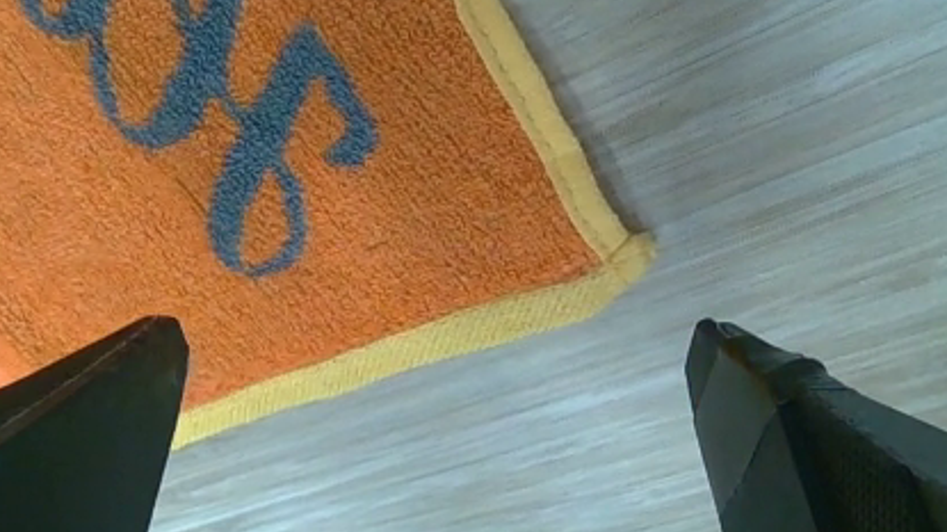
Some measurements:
hand lateral shift for the orange towel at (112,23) (m; count right as positive): -0.057
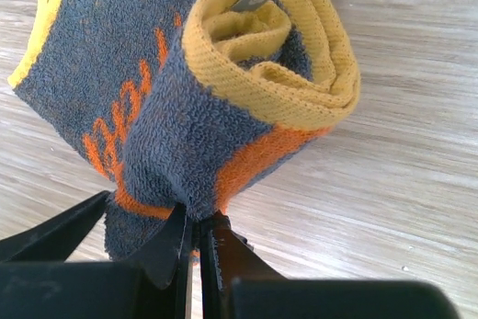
hand lateral shift for the towel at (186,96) (m; positive means right): -0.003
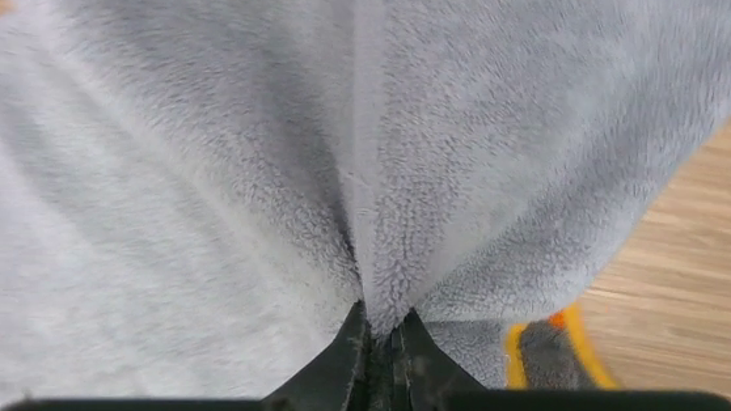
hand lateral shift for the towel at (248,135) (m; use signs: + is right): -0.042
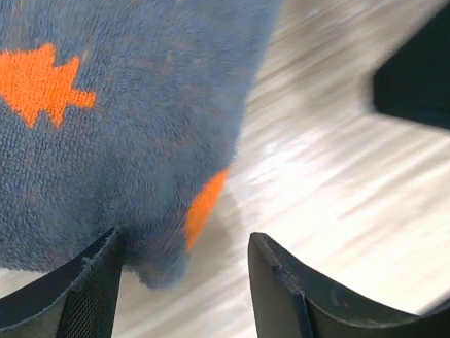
hand lateral shift for the towel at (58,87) (m; count right as positive): -0.042
